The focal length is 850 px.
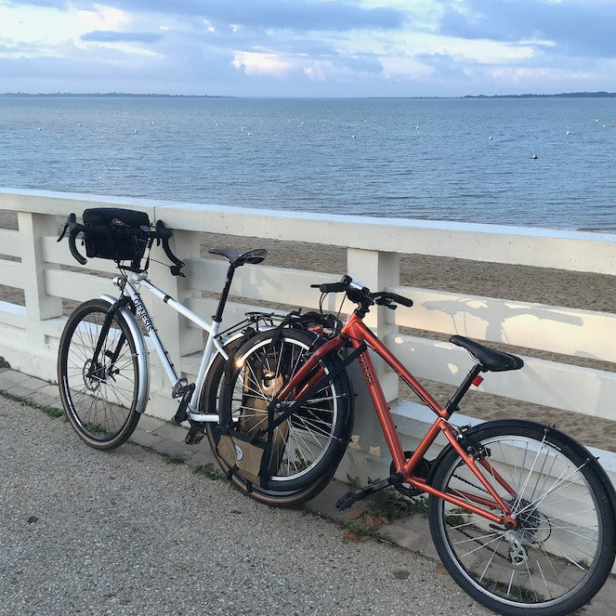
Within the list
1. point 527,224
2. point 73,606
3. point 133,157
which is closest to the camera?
point 73,606

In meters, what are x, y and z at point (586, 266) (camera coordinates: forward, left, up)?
(3.16, -1.04, 0.16)

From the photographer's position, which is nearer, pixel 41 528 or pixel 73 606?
pixel 73 606

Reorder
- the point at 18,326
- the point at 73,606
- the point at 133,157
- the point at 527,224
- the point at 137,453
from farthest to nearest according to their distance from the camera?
the point at 133,157 > the point at 527,224 > the point at 18,326 > the point at 137,453 > the point at 73,606

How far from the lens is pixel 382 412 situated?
3.49 meters

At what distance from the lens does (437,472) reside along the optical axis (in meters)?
3.21

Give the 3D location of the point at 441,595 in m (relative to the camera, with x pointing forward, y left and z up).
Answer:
(3.20, -0.50, -1.07)

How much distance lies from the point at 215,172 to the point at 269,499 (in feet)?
156

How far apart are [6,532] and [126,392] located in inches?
49.8

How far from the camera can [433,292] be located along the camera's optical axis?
382 centimetres

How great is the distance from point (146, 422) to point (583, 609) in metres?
2.79

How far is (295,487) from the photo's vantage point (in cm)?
372

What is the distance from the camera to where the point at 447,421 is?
3.18 meters

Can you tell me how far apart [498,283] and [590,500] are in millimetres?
10387

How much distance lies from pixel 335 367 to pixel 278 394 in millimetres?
297

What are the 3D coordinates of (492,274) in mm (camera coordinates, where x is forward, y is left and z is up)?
(14368, -3136, 568)

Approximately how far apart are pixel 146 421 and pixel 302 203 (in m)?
30.0

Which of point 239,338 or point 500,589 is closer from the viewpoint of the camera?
point 500,589

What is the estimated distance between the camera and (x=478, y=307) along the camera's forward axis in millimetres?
3590

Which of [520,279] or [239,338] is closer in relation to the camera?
[239,338]

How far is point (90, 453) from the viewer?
181 inches

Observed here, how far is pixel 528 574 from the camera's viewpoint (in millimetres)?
3274

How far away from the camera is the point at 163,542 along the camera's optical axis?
142 inches
